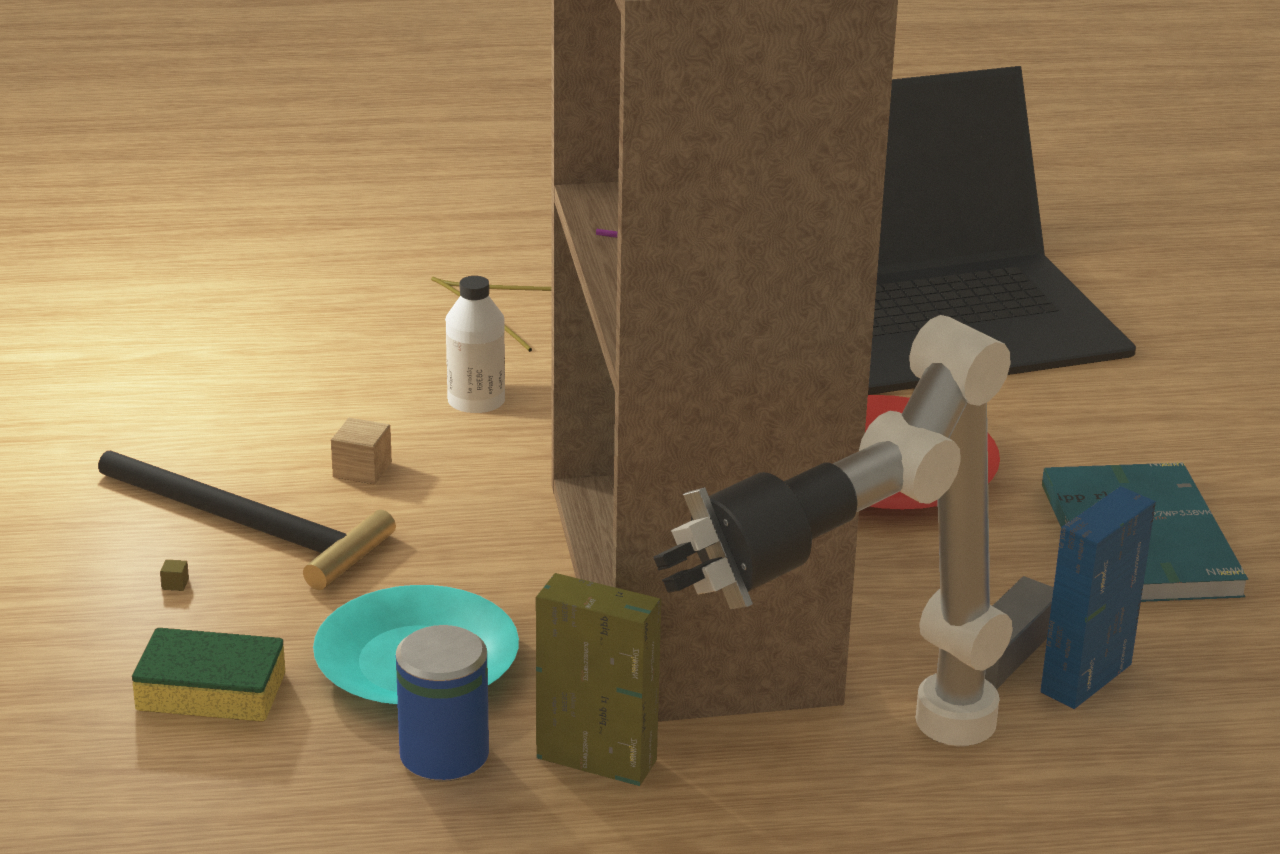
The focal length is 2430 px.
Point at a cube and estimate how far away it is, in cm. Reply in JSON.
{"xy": [361, 450], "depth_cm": 237.0}
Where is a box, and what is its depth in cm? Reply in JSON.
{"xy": [597, 678], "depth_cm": 195.5}
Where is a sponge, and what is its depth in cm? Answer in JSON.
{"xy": [209, 674], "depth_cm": 205.3}
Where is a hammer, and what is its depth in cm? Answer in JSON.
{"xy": [259, 517], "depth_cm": 229.4}
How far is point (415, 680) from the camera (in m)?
1.944
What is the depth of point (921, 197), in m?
2.787
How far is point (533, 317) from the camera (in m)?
2.694
